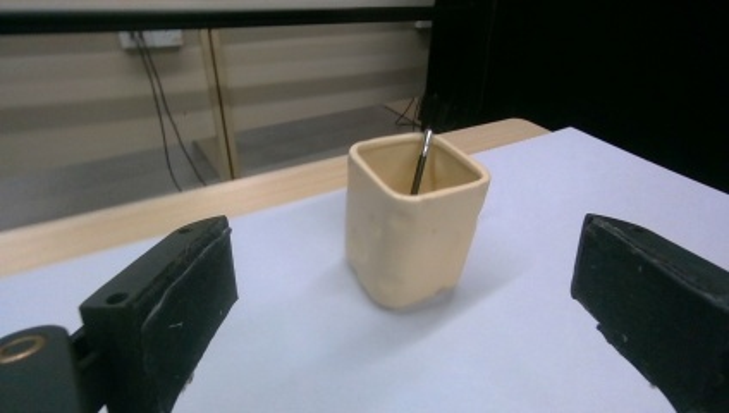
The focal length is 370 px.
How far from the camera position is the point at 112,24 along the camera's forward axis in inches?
31.22

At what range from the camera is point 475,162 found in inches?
10.50

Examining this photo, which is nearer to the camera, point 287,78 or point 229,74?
point 229,74

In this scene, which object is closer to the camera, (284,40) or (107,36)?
(107,36)

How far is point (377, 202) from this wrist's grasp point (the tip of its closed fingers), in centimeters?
12.9

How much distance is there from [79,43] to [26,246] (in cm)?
101.1

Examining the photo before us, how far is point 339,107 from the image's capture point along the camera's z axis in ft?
5.597

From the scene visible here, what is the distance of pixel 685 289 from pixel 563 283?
294 mm

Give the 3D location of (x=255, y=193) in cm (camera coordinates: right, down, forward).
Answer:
(-12.9, -1.5, 43.8)

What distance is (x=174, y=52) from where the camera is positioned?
120.9cm

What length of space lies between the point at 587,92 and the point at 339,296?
3.760ft

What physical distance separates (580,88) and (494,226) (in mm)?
989

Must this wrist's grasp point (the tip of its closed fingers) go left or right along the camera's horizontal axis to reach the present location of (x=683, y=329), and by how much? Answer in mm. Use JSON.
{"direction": "right", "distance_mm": 46}

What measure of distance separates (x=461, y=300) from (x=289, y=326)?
13.8 centimetres

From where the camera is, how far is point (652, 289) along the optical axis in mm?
71

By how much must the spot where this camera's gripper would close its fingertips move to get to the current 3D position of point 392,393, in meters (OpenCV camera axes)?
(0.008, 0.112, 0.124)

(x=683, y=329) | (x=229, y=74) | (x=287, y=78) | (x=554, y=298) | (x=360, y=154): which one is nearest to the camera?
(x=683, y=329)

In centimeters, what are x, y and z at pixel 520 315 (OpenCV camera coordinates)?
(12.3, 8.7, 29.5)

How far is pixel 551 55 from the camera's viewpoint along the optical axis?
1186 millimetres

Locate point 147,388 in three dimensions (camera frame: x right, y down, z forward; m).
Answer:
(-0.036, 0.030, 0.061)

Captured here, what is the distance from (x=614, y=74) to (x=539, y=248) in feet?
3.108

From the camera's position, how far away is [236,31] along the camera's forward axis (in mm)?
1298

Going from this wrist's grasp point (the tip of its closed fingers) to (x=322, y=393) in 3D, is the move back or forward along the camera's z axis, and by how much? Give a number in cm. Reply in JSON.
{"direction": "forward", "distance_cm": 12.1}

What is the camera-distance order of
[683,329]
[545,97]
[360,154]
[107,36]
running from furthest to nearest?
[545,97]
[107,36]
[360,154]
[683,329]

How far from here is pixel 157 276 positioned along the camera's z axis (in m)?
0.066

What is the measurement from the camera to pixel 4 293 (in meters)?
0.280

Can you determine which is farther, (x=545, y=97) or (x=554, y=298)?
(x=545, y=97)
